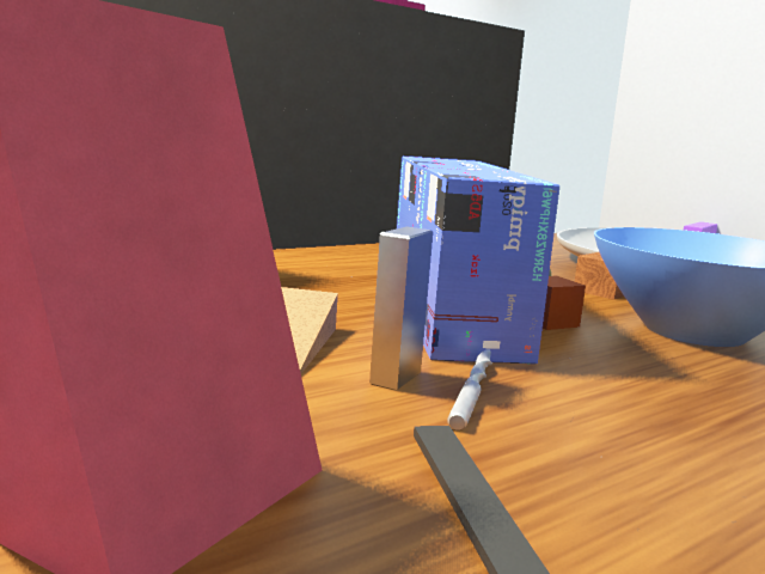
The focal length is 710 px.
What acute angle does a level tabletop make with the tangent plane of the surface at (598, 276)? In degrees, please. 90°
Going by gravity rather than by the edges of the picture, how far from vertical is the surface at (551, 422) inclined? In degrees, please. 90°
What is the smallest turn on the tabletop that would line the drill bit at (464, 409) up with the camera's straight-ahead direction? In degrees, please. 15°
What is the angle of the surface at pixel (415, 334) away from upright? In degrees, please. 0°
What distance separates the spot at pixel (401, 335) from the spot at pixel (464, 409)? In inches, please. 2 in
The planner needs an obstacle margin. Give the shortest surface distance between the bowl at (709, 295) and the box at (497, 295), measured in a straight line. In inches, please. 2 in
